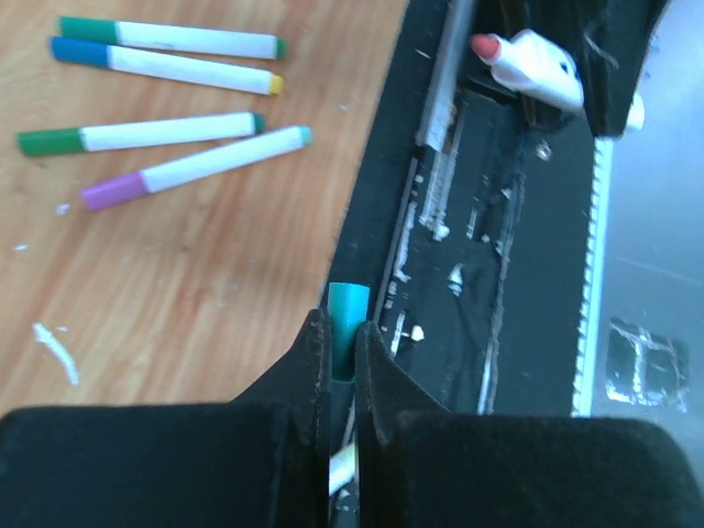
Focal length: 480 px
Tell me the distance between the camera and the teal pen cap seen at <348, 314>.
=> 138 mm or so.
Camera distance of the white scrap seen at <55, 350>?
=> 216 mm, roughly.
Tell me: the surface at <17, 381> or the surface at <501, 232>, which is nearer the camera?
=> The surface at <17, 381>, by the look of it.
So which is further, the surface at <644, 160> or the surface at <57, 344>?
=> The surface at <644, 160>, by depth.
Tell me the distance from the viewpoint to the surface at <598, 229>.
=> Roughly 303 mm.
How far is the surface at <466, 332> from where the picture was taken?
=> Roughly 264 mm.
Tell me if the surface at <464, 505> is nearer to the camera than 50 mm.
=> yes
